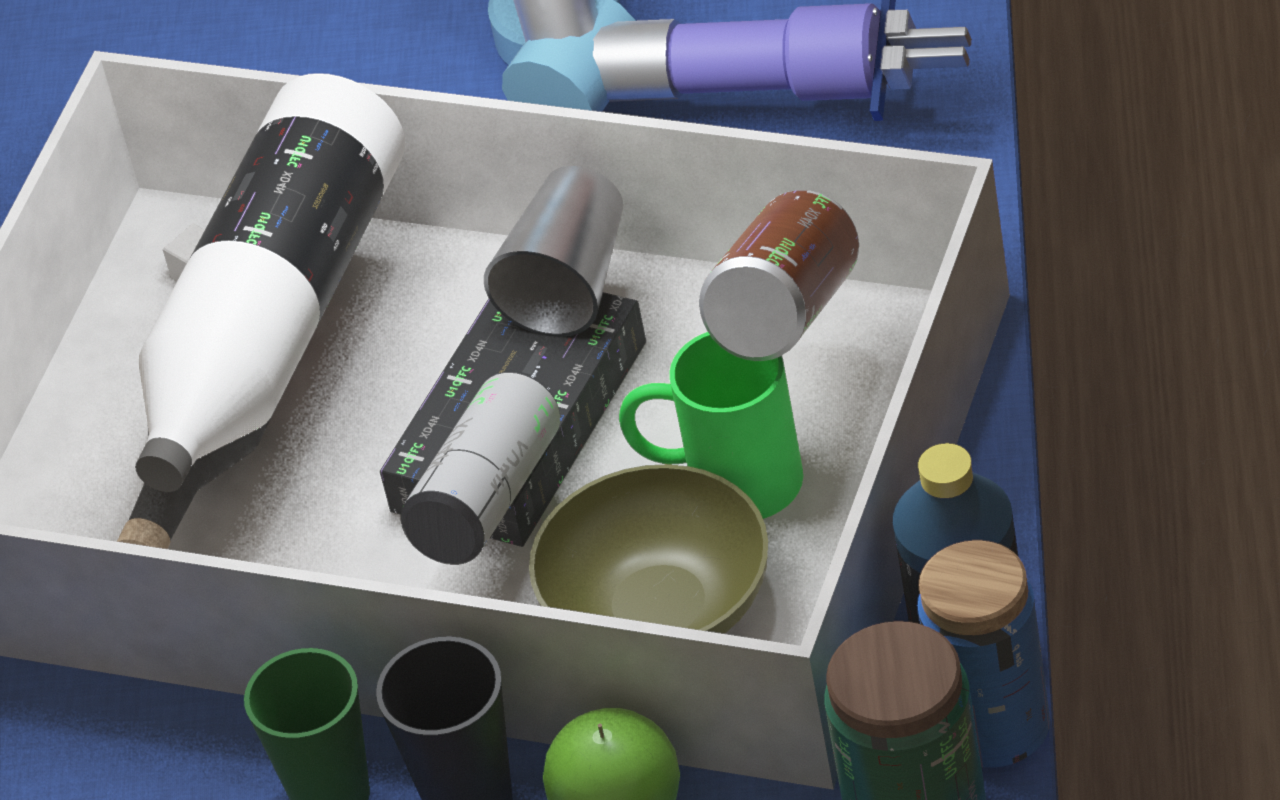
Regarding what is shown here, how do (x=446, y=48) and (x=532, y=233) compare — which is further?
(x=446, y=48)

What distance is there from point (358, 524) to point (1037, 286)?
1.33 metres

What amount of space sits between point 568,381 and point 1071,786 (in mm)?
975

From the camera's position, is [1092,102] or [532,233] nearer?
[532,233]

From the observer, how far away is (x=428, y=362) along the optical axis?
3275 mm

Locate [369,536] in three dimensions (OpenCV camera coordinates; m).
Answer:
(-0.166, 0.084, 3.182)

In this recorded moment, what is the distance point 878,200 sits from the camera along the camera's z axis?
10.526 ft

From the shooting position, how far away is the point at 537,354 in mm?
3211

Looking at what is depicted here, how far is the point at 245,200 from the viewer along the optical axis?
10.392ft

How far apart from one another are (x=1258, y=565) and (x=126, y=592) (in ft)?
4.43

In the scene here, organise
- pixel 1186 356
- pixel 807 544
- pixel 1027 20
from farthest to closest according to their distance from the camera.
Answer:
1. pixel 1027 20
2. pixel 1186 356
3. pixel 807 544

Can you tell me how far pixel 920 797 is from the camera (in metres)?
2.89

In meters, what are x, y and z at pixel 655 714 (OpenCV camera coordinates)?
(0.009, 0.182, 2.999)

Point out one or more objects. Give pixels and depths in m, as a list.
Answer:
- mug [727, 422]: 3.080 m
- bottle [264, 271]: 3.126 m

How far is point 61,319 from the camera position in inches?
131.11

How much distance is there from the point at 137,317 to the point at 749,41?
43.2cm

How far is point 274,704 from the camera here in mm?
3015

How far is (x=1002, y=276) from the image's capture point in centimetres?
322.3
